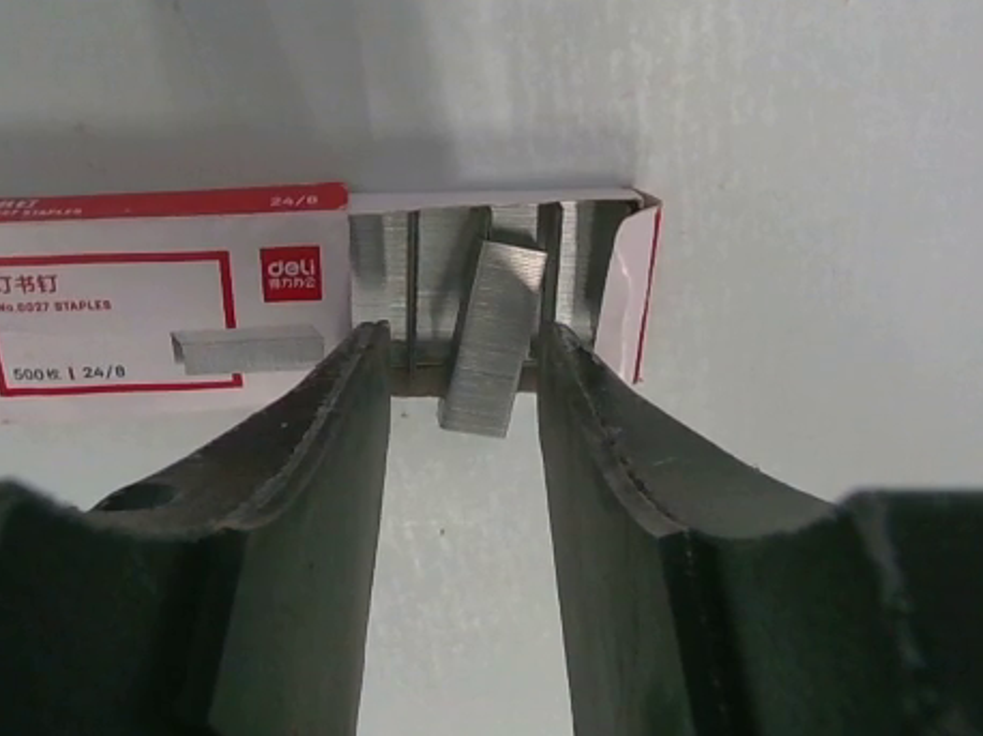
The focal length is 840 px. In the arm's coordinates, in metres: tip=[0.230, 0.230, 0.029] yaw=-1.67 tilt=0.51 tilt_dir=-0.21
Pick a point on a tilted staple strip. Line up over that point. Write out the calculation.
Tilted staple strip: pixel (494, 329)
Going straight down, the gripper lands at: (461, 332)
Offset right in the picture ≈ 0.006 m
Offset up in the picture ≈ 0.000 m
Picture right, in the arm's axes = (cos(yaw), sin(yaw)) = (cos(-1.67), sin(-1.67)) = (-0.099, -0.995)
Picture up, in the arm's axes = (-sin(yaw), cos(yaw)) = (0.995, -0.099)
Move = offset right · picture right + offset up · picture up = 0.006 · (-0.099, -0.995) + 0.000 · (0.995, -0.099) = (-0.001, -0.006) m
New position = tip + move = (0.230, 0.230) + (-0.001, -0.006) = (0.229, 0.224) m
Length of the move = √((-0.001)² + (-0.006)²) = 0.006 m
Lined up to begin with (within 0.02 m)? 0.006 < 0.02, so yes
